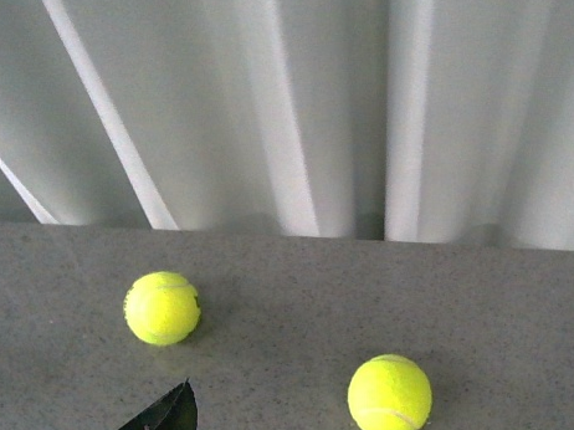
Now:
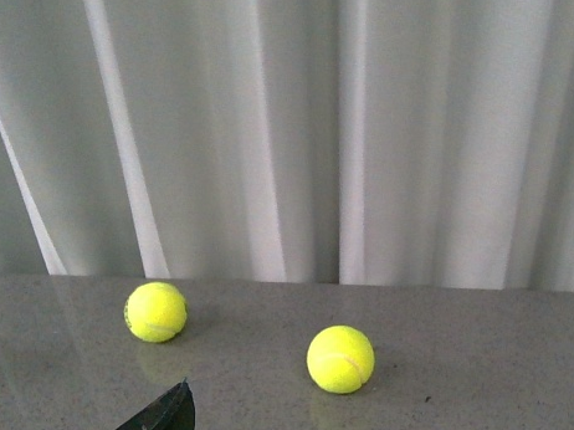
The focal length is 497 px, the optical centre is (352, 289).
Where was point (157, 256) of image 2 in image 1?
[159, 209]
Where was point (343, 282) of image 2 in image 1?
[390, 236]
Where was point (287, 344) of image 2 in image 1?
[323, 346]
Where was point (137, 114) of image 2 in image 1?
[98, 40]
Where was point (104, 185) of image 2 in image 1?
[80, 120]
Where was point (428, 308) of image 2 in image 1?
[496, 285]
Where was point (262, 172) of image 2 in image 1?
[283, 113]
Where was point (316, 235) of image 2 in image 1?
[356, 182]
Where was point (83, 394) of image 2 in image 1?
[91, 422]
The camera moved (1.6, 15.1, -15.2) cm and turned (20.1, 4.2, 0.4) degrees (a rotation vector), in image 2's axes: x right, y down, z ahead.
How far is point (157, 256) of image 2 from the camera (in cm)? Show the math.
Match in image 1: (159, 209)
Lens distortion: small
Corrected for the turn = (159, 209) rotated by (-20.1, -4.2, -0.4) degrees = (114, 387)
Parallax in y = 387 - 256 = 131 px
Pixels from centre = 387 - 289 = 98 px
Depth = (focal length × move down - pixels from centre × move ahead) / parallax = (497 × 15.1 - 98 × (-15.2)) / 131 = (7504.7 - (-1489.6)) / 131 = 8994.3 / 131 = 68.7 cm
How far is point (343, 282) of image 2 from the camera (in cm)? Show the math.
Match in image 1: (390, 236)
Lens distortion: small
Corrected for the turn = (390, 236) rotated by (-20.1, -4.2, -0.4) degrees = (354, 413)
Parallax in y = 413 - 282 = 131 px
Pixels from centre = 413 - 289 = 124 px
Depth = (focal length × move down - pixels from centre × move ahead) / parallax = (497 × 15.1 - 124 × (-15.2)) / 131 = (7504.7 - (-1884.8)) / 131 = 9389.5 / 131 = 71.7 cm
